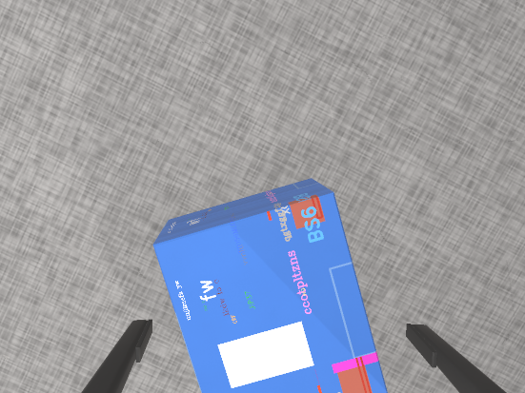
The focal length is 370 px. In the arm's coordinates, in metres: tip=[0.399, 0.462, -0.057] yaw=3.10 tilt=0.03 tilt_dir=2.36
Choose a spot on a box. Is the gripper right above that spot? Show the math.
Box: at (270, 295)
Spot straight below the gripper: (269, 289)
Error right in the picture ≈ 0.001 m
Error up in the picture ≈ -0.003 m
Picture right, in the arm's axes = (cos(yaw), sin(yaw)) = (cos(3.10), sin(3.10)) = (-0.999, 0.042)
Picture up, in the arm's axes = (-sin(yaw), cos(yaw)) = (-0.042, -0.999)
Move = error right × picture right + error up × picture up = 0.001 × (-0.999, 0.042) + (-0.003) × (-0.042, -0.999) = (-0.001, 0.003) m
Goal = tip + move = (0.399, 0.462) + (-0.001, 0.003) = (0.398, 0.465) m
Distance to move = √((-0.001)² + 0.003²) = 0.003 m
Lined up (within 0.02 m)? 0.003 < 0.02, so yes
